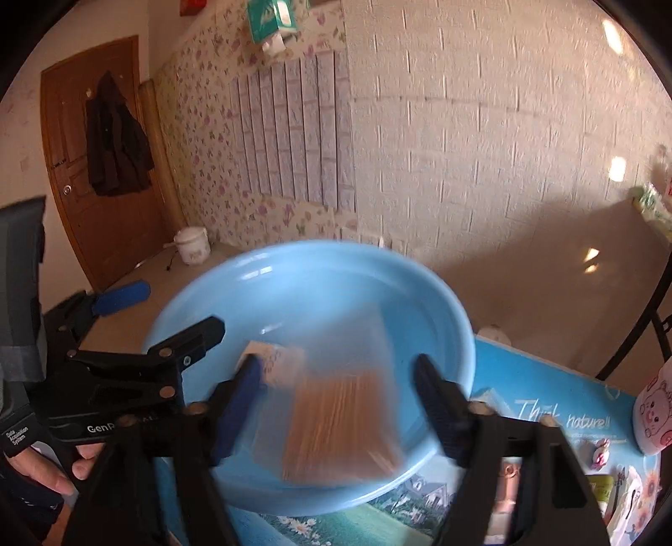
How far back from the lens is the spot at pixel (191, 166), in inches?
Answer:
Maybe 53.5 in.
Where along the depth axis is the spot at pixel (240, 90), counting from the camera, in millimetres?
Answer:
Close to 824 mm.
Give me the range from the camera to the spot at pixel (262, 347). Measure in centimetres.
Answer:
I'd estimate 25.2 cm.
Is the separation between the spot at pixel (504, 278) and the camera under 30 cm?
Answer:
no
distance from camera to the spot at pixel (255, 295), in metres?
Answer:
I'd say 0.271 m.
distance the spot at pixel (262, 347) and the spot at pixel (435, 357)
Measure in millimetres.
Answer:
Looks like 168 mm.
